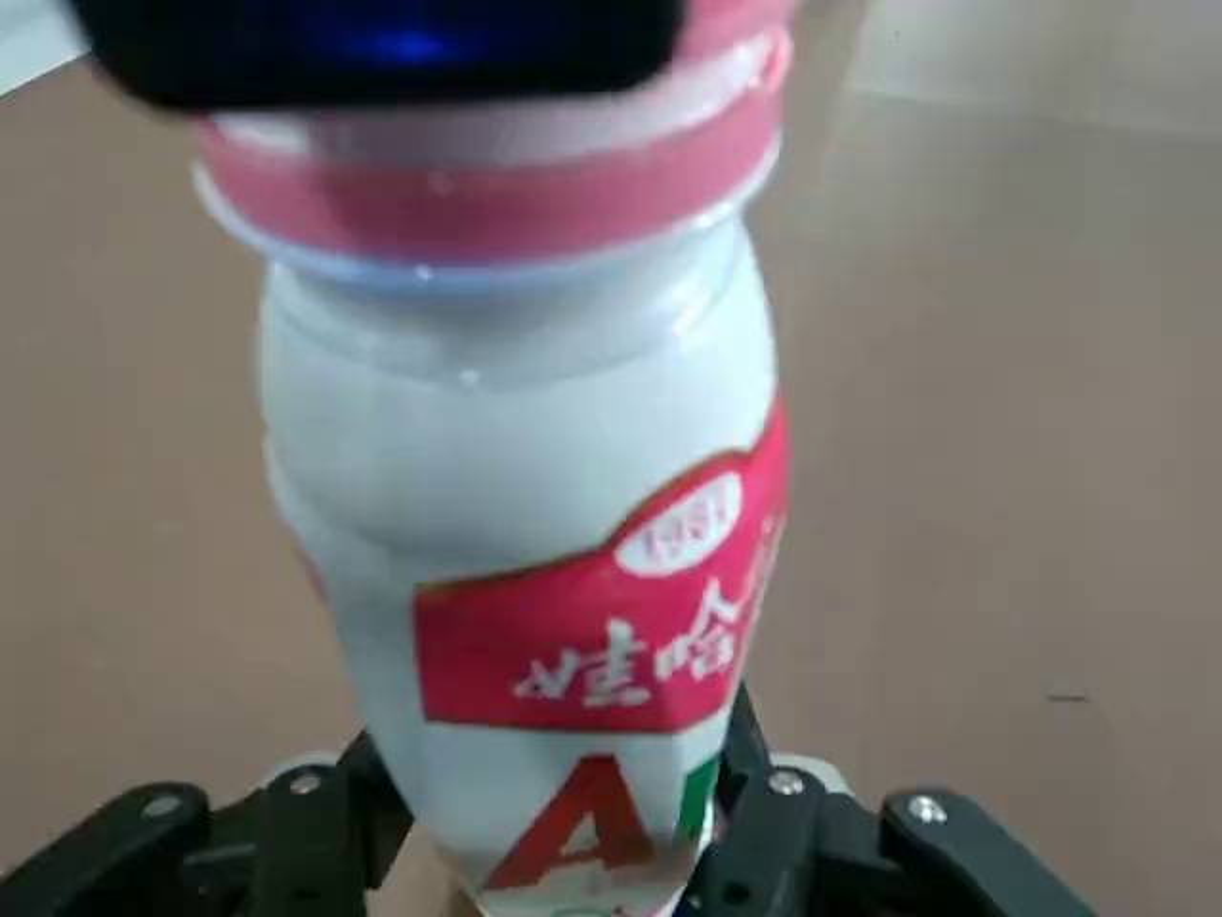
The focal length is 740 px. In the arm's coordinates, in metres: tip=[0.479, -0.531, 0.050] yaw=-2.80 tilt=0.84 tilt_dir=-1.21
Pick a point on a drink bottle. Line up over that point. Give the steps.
Drink bottle: at (516, 440)
Going straight down, the gripper lands at: (589, 788)
Offset right in the image ≈ 0.005 m (as if seen from straight overhead; perspective puts the point's pixel left of the landing spot)
Offset up in the image ≈ -0.026 m (as if seen from straight overhead; perspective puts the point's pixel above the landing spot)
Image right, in the arm's axes = (cos(yaw), sin(yaw)) = (cos(-2.80), sin(-2.80)) = (-0.942, -0.335)
Image up, in the arm's axes = (-sin(yaw), cos(yaw)) = (0.335, -0.942)
Move = offset right × image right + offset up × image up = 0.005 × (-0.942, -0.335) + (-0.026) × (0.335, -0.942) = (-0.013, 0.023) m
Goal = tip + move = (0.479, -0.531) + (-0.013, 0.023) = (0.466, -0.508) m
Length of the move = √((-0.013)² + 0.023²) = 0.026 m
Lined up to begin with (within 0.02 m)? 0.026 ≥ 0.02, so no
